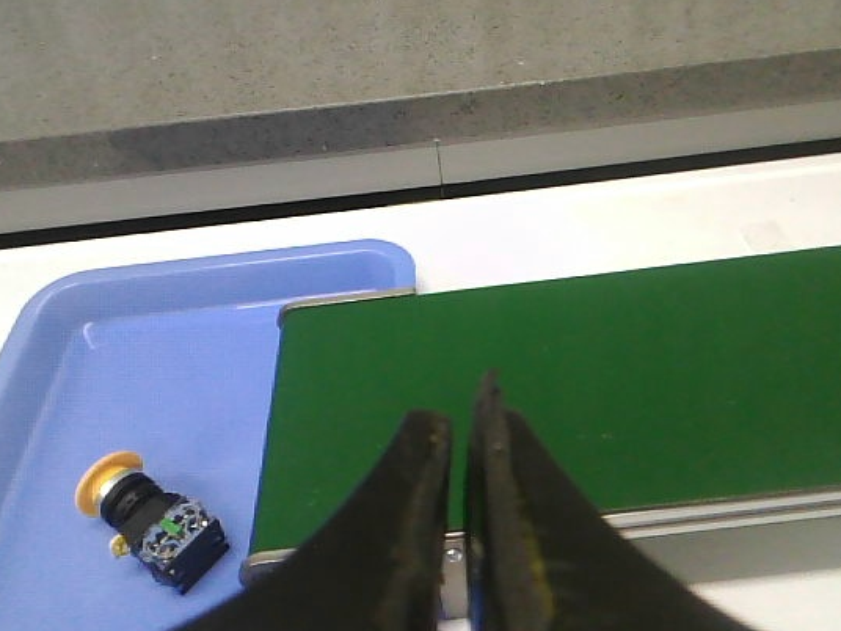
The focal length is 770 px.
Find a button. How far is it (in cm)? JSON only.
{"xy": [148, 521], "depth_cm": 38.5}
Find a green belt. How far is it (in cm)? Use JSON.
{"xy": [667, 380], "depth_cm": 37.9}
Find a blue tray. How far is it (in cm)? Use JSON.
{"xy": [55, 366], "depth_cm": 50.9}
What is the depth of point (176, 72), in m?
0.61
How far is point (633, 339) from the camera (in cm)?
40.1
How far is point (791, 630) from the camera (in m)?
0.35
